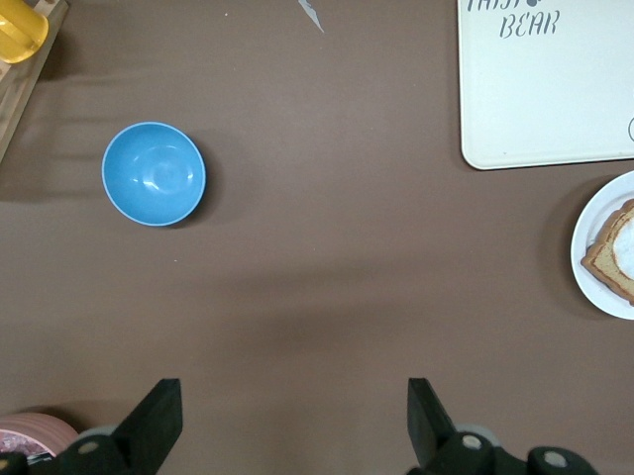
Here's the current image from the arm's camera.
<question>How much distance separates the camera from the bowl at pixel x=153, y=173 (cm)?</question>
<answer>53.5</answer>
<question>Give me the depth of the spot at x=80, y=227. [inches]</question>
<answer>21.7</answer>
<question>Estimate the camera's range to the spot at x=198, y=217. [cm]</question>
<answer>55.3</answer>
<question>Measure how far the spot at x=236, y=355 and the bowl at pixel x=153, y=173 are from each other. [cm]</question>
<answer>29.2</answer>
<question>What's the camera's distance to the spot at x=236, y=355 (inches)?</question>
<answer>22.8</answer>
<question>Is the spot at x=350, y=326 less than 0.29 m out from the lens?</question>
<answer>no</answer>
